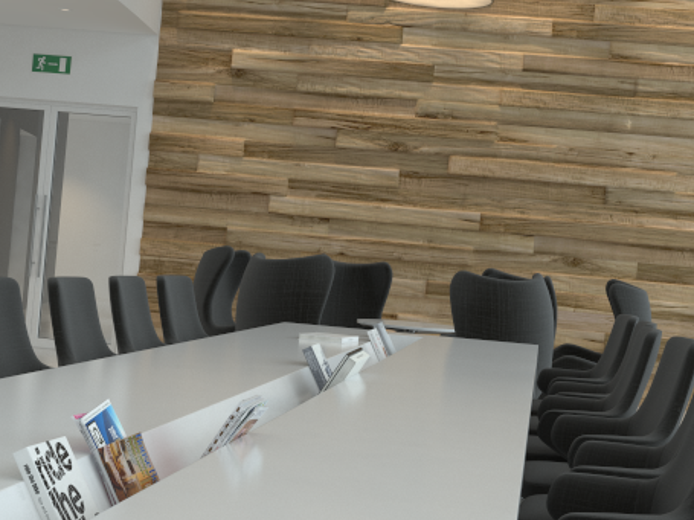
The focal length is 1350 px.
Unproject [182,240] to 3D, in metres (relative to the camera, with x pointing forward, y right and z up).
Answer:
(13.12, -1.56, 0.19)

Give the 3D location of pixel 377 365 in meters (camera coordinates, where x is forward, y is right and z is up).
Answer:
(5.45, 0.12, -0.42)

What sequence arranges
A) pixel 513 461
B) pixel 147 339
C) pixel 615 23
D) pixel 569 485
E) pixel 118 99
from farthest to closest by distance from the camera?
1. pixel 118 99
2. pixel 615 23
3. pixel 147 339
4. pixel 569 485
5. pixel 513 461

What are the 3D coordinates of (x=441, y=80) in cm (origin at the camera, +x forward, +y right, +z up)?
(1267, 89, 169)

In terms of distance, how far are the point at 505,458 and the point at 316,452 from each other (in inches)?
17.6

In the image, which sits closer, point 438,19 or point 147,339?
point 147,339

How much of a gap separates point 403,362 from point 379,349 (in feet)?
3.88

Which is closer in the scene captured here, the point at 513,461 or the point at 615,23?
the point at 513,461

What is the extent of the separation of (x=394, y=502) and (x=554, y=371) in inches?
209

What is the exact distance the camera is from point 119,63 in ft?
43.5

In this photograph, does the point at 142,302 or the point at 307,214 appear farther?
the point at 307,214

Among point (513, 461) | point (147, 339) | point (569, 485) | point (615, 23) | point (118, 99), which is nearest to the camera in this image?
point (513, 461)

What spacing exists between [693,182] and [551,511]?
9028mm

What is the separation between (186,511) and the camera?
2227 millimetres

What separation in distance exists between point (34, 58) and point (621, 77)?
18.5ft

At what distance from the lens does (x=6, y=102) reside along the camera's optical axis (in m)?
13.6

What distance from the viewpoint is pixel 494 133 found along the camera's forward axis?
12541 mm

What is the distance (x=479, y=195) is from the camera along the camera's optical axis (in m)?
12.6

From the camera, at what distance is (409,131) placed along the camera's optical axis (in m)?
12.7

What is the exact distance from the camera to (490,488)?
2.66m

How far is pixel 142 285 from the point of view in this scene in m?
6.96

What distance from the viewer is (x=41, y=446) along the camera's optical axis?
2.46 metres

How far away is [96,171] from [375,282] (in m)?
3.59
